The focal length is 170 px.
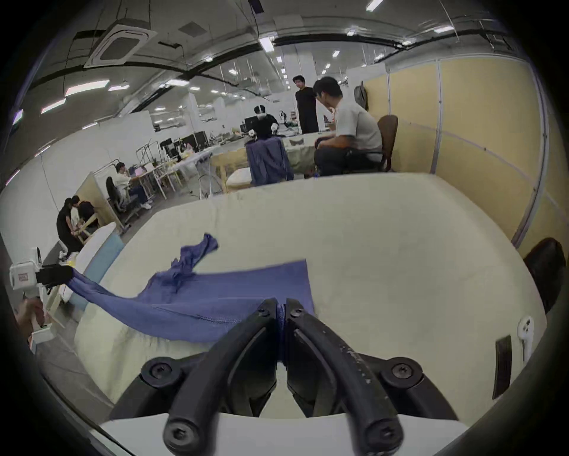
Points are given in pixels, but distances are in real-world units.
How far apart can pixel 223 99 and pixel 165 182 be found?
485.1cm

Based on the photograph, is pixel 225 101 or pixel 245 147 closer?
pixel 245 147

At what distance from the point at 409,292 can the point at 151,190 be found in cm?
530.8

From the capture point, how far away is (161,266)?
1.792 feet

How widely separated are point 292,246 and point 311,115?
3.172 metres

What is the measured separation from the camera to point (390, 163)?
124.5 centimetres

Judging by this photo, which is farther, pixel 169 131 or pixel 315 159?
pixel 169 131

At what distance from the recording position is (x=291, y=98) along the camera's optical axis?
17.159ft

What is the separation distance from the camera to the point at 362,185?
73.9 centimetres

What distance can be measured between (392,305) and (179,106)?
861.5 cm

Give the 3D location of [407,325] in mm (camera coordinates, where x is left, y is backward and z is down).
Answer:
(-253, -247, 198)

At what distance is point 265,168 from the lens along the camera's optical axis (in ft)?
3.589

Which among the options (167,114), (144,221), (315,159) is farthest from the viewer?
(167,114)

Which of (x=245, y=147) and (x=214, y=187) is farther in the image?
(x=214, y=187)

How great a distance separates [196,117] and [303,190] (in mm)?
7905

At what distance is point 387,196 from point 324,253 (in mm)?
429

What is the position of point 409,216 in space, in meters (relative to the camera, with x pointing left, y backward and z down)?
(-0.452, -0.500, -0.044)

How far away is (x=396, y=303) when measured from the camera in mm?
292

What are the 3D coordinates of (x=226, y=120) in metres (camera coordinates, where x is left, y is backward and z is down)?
(2.607, -6.294, -4.846)

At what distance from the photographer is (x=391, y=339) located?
0.779 ft

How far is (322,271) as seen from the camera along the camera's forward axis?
1.360ft

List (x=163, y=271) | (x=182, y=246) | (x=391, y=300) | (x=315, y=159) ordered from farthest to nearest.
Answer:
(x=315, y=159) → (x=182, y=246) → (x=163, y=271) → (x=391, y=300)

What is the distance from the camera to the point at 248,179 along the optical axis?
1.267 metres
